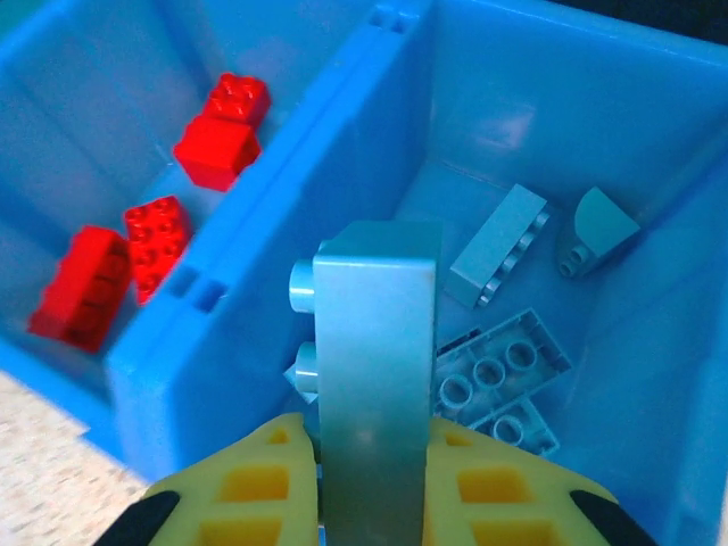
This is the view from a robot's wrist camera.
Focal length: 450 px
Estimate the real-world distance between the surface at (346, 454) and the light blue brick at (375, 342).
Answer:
It's about 2.2 cm.
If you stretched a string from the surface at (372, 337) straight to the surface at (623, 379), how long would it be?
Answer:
Best guess: 13.8 cm.
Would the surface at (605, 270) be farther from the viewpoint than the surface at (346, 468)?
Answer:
yes
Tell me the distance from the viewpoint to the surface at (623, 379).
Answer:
Depth: 16.6 cm.
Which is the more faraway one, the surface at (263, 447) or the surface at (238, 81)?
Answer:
The surface at (238, 81) is the farther one.
